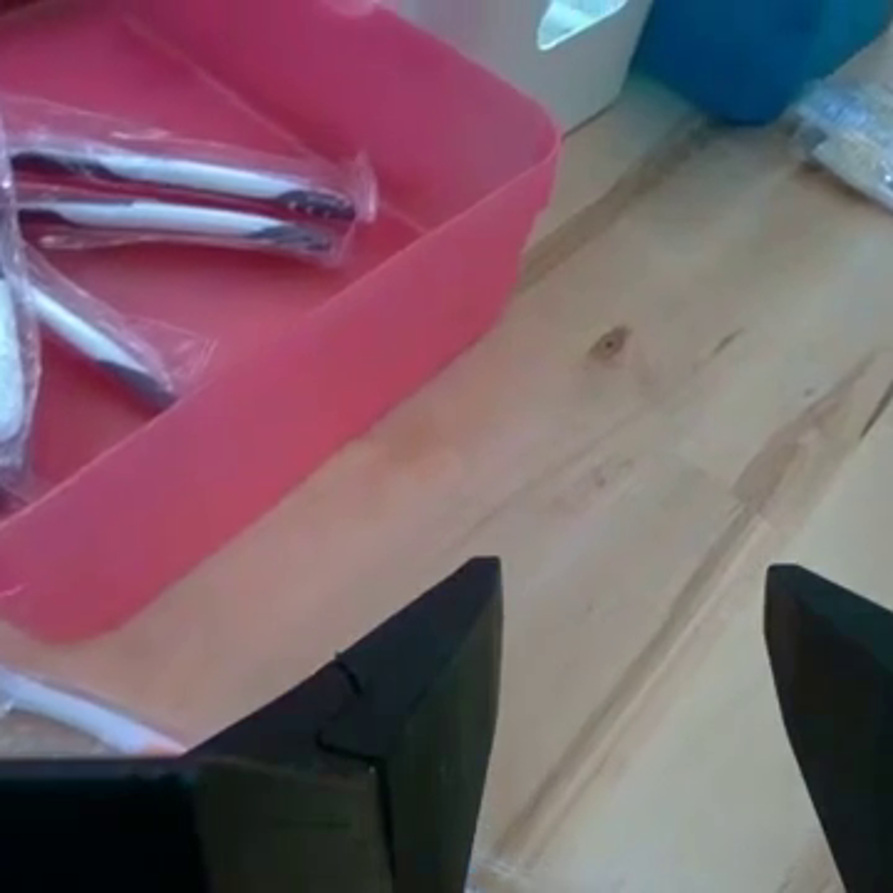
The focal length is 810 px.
<question>Taking x to grow rightward, would the offset dx = x_centre - x_object for the teal bin at (735, 53) be positive or negative?
[A] positive [B] negative</question>
<answer>B</answer>
<question>If the centre marker had to be moved to sit on the teal bin at (735, 53), should the marker go right or left?
[A] left [B] right</question>
<answer>B</answer>
